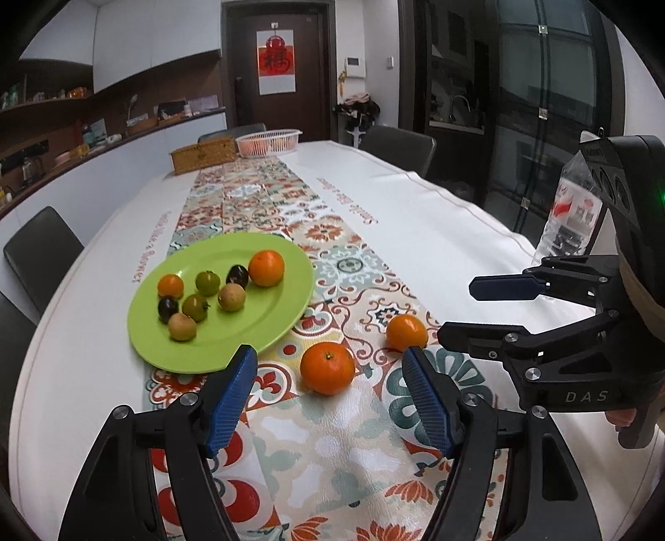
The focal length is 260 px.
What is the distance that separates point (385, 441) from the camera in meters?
0.151

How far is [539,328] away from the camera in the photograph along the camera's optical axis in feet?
0.711

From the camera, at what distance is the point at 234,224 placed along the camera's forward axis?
41.0cm

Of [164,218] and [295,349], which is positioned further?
[164,218]

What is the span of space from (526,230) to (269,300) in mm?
1388

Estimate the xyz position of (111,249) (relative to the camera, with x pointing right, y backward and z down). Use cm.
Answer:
(-45.2, -38.2, -6.8)

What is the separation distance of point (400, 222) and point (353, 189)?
0.175 meters

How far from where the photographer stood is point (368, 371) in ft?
0.650

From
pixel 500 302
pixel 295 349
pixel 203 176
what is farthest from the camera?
pixel 203 176

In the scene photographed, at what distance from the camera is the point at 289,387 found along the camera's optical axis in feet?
0.617

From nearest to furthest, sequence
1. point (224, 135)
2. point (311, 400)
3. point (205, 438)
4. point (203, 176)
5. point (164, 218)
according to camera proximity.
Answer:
point (205, 438)
point (311, 400)
point (164, 218)
point (203, 176)
point (224, 135)

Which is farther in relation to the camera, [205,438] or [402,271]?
[402,271]

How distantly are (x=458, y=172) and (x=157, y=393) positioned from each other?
8.602 ft

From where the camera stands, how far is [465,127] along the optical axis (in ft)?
6.140

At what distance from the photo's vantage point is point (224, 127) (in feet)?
4.855

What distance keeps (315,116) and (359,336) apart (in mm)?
2438

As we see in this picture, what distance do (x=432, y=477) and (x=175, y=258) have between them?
369 mm

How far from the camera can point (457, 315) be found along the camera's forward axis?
242 mm

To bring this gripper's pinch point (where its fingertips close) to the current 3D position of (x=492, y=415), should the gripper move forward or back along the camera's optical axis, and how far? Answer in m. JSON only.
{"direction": "back", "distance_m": 0.068}

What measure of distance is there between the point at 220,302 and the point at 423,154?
0.638m

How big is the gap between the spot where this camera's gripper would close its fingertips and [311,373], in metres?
0.050

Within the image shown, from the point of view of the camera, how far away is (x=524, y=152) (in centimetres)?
89.6

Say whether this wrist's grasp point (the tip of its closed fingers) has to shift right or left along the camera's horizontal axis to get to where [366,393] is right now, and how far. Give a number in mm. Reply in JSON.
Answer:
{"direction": "right", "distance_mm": 29}

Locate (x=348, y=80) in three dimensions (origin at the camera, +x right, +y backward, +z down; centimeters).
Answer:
(17.2, -175.7, -180.6)

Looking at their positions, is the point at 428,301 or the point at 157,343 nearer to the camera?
the point at 157,343

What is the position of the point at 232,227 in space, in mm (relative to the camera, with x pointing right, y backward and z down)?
(-164, -401, -92)

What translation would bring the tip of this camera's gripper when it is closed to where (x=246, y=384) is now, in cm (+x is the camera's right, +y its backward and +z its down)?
(-3.6, 3.1, 0.9)
